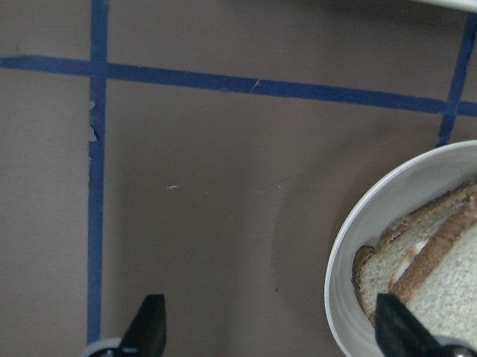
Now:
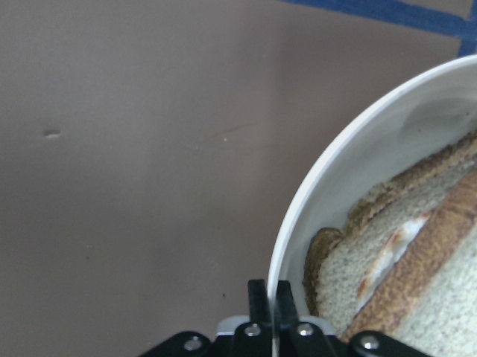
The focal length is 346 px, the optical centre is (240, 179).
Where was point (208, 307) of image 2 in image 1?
[269, 296]
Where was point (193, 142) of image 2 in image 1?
[261, 188]
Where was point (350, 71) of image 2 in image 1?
[364, 140]
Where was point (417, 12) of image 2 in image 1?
[410, 100]
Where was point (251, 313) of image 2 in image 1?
on the gripper
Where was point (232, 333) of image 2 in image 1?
on the gripper
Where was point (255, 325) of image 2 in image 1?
on the gripper
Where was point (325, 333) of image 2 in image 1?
on the gripper
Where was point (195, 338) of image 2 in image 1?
on the gripper
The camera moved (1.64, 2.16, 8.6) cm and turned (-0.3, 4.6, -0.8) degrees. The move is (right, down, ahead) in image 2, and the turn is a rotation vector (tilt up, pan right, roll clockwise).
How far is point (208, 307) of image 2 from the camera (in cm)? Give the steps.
Match in image 1: (269, 296)
Lens distortion: small
With the camera's turn undone = (269, 296) rotated by (0.3, -4.6, 0.8) degrees = (240, 294)
Parallax in x = 240 − 208 = 32 px
Pixels from centre = 240 − 240 = 0 px
Depth = (focal length × move right − pixels from centre × move ahead) / parallax = (346 × 1.64 − 0 × 8.6) / 32 = (567.44 − 0) / 32 = 567.44 / 32 = 17.7 cm
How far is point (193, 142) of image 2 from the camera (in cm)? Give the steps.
Match in image 1: (261, 188)
Lens distortion: small
With the camera's turn undone = (261, 188) rotated by (0.3, -4.6, 0.8) degrees = (233, 186)
Parallax in y = 186 − 142 = 44 px
Pixels from centre = 186 − 179 = 7 px
Depth = (focal length × move down − pixels from centre × move ahead) / parallax = (346 × 2.16 − 7 × 8.6) / 44 = (747.36 − 60.2) / 44 = 687.16 / 44 = 15.6 cm
